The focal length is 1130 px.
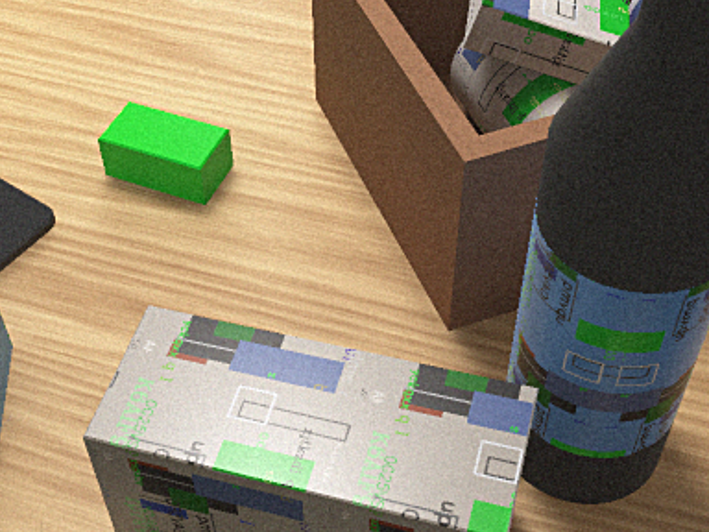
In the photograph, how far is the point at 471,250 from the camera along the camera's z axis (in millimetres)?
550

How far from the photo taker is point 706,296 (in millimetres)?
425

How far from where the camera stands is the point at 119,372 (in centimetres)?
45.8

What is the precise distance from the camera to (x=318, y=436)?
43.7 cm

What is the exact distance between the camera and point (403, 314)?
0.60 m

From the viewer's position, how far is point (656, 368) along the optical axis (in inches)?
17.66

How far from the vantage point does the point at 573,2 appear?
600mm

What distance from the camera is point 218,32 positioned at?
0.76m
